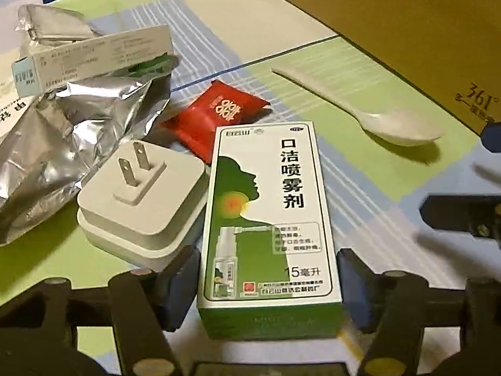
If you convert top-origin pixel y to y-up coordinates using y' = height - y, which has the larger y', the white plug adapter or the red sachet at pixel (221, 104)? the red sachet
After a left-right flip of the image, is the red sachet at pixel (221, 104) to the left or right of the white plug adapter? left
